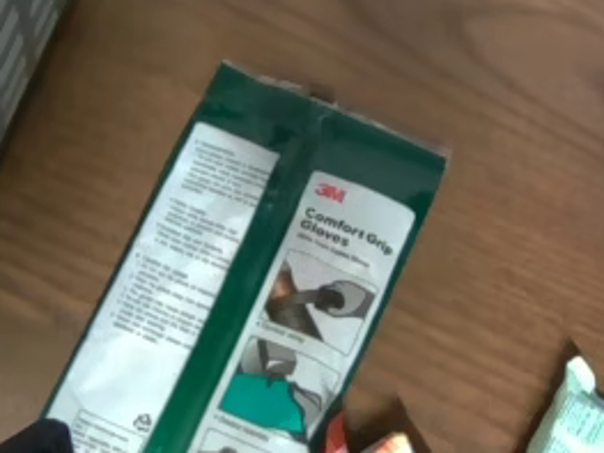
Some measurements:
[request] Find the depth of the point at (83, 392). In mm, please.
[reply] That's 368 millimeters.
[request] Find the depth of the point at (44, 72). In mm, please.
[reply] That's 414 millimeters.
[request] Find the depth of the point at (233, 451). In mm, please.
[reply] That's 353 millimeters.
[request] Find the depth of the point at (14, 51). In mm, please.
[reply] That's 315 millimeters.
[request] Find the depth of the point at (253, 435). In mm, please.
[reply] That's 354 millimeters.
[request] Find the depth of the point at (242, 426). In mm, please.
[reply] That's 356 millimeters.
